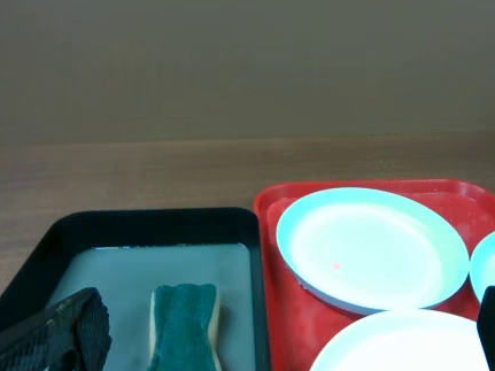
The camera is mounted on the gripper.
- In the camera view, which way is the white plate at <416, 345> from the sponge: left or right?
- right
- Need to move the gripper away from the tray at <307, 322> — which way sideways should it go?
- left
